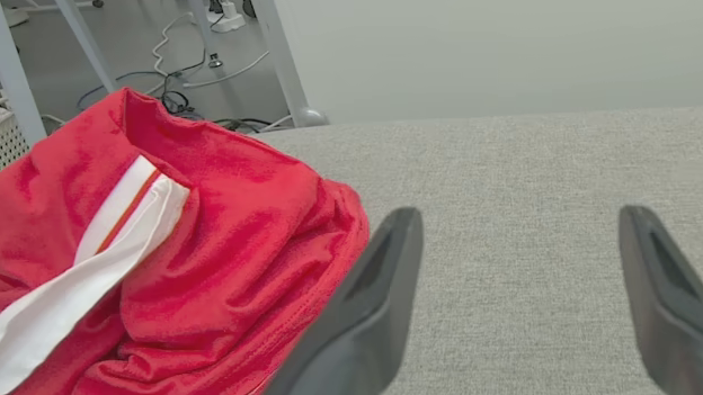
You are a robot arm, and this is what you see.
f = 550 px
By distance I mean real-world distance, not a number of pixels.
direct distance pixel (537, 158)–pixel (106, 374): 28 cm.
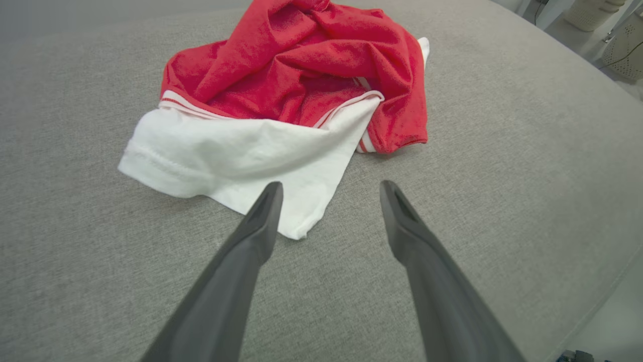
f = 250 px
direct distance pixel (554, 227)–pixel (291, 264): 22 cm.
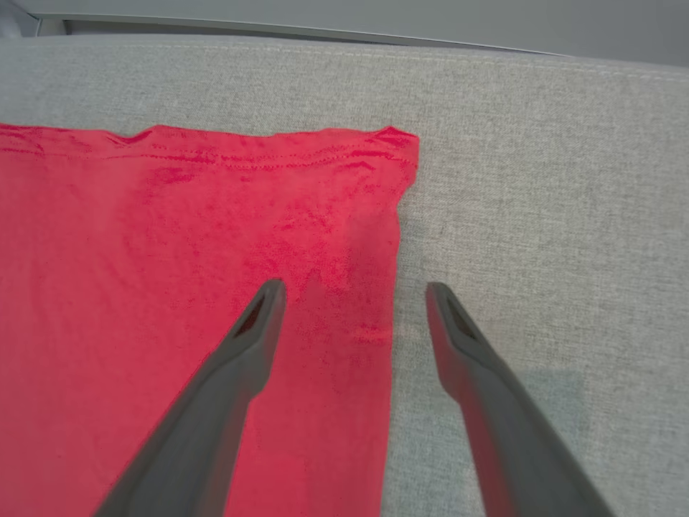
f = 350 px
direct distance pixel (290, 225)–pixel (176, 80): 11 cm.
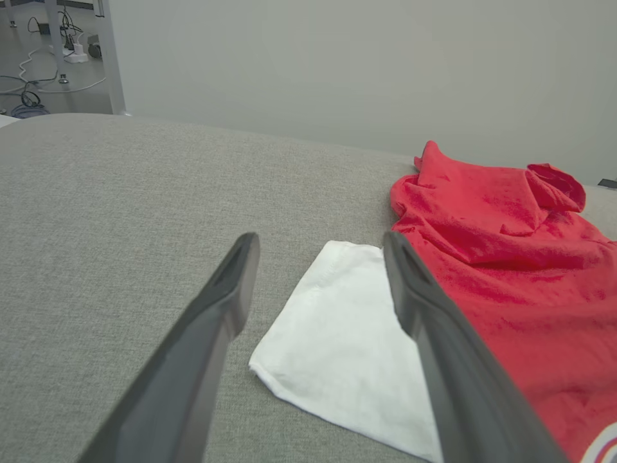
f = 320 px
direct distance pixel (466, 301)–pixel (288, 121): 54 cm.
